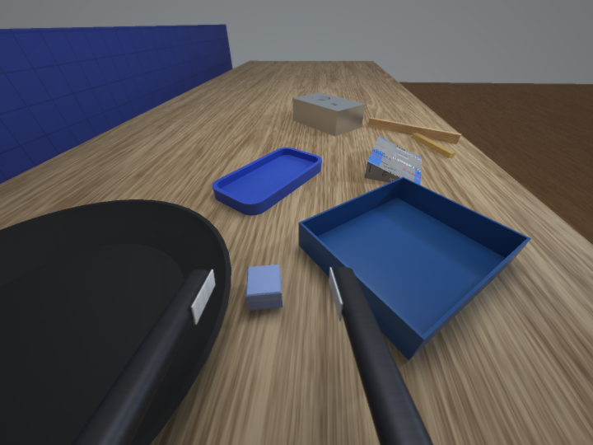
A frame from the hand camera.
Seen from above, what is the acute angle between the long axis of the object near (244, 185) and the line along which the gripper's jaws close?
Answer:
51°
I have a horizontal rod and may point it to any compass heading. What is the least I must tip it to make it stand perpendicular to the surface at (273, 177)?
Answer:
90°
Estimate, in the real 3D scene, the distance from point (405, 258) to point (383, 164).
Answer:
0.166 m
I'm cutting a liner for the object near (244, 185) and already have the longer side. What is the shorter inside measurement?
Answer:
0.072 m
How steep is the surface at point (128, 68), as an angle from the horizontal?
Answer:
90°
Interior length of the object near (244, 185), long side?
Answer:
0.149 m
